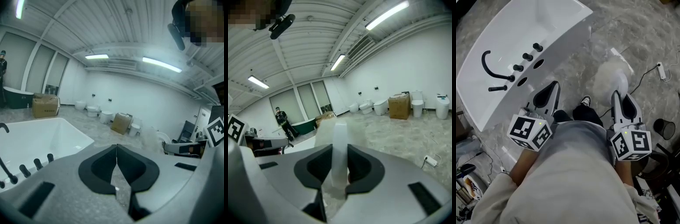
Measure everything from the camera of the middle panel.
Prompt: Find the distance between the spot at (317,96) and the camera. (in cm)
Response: 398.8 cm.

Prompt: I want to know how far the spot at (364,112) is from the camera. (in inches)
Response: 122.3 in.

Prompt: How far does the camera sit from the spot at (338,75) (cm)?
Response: 444.8 cm.

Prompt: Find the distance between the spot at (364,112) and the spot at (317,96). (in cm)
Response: 288.8 cm.

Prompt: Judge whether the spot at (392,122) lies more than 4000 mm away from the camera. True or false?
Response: False.

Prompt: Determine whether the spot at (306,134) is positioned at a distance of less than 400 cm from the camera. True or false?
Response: True.

